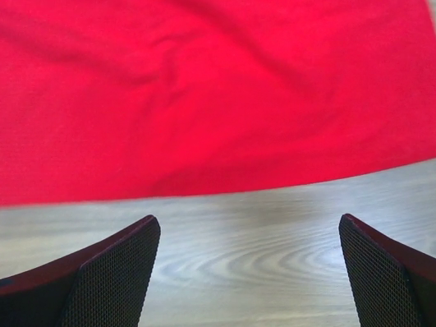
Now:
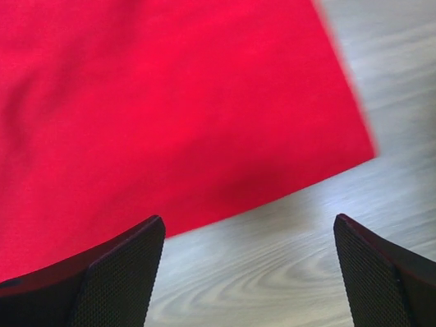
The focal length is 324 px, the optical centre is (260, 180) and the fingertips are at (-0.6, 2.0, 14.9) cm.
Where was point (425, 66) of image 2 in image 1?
out of view
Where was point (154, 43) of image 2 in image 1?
[293, 28]
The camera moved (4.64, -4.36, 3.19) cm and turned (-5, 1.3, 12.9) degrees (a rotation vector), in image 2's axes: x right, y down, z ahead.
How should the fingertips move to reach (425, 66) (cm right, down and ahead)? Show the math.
Same point in image 1: out of view, so can't triangulate
Depth: about 19.1 cm
Right of the camera: about 9.9 cm
Down from the camera: about -6.8 cm
From the fingertips = (right, down, depth) - fingertips = (9.9, -6.8, 19.1) - (-0.6, 2.0, 14.9) = (10.5, -8.8, 4.2) cm
Is that point where the fingertips would close? no
